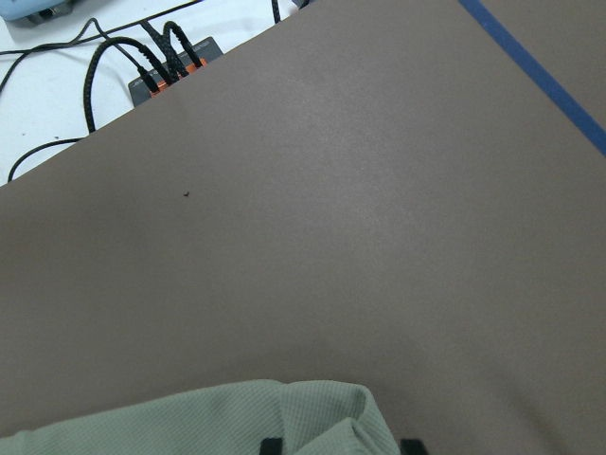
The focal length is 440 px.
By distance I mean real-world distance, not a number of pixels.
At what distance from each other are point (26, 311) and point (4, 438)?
0.228 feet

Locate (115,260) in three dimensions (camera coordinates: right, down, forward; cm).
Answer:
(-11.4, 2.1, 26.3)

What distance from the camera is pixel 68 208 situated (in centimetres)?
28.1

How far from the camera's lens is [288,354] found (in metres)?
0.228

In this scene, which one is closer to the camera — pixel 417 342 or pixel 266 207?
pixel 417 342

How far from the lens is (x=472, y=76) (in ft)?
0.860

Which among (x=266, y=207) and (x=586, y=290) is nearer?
(x=586, y=290)

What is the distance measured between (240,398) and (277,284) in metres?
0.061

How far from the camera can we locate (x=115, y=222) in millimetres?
272

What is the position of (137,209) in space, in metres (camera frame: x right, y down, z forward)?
(-0.103, -0.010, 0.272)

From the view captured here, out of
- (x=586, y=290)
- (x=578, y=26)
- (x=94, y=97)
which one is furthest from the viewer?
(x=94, y=97)

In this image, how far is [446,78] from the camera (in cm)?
26.5

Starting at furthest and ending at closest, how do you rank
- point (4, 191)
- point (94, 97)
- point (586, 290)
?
1. point (94, 97)
2. point (4, 191)
3. point (586, 290)

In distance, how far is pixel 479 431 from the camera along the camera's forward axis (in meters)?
0.203

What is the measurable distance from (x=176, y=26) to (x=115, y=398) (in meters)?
0.285

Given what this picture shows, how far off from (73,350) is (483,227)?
0.780ft

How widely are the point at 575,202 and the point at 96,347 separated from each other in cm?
27.2

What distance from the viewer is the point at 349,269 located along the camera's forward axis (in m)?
0.237

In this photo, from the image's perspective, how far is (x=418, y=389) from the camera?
213 millimetres

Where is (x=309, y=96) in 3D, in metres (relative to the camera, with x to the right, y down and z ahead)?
(0.003, -0.082, 0.277)

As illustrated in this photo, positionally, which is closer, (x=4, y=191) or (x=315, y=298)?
(x=315, y=298)

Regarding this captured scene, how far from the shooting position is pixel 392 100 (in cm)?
26.6

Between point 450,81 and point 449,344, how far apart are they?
0.154 metres
